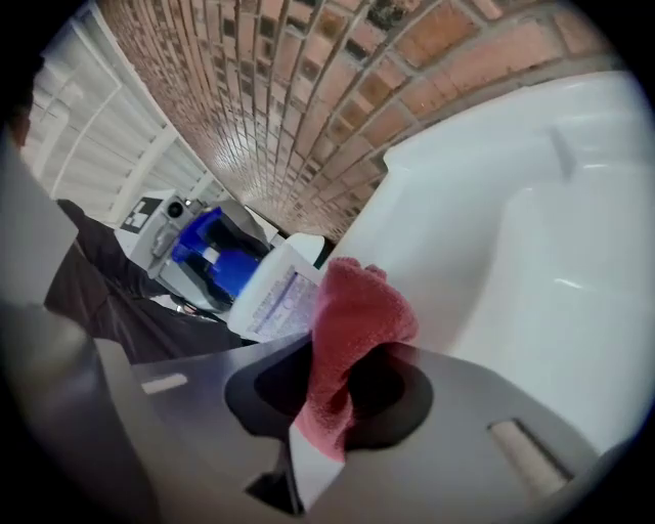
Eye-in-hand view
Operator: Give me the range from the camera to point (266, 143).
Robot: 51.6 cm
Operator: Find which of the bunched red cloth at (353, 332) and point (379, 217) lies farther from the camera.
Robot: Point (379, 217)
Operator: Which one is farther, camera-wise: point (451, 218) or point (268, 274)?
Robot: Point (451, 218)
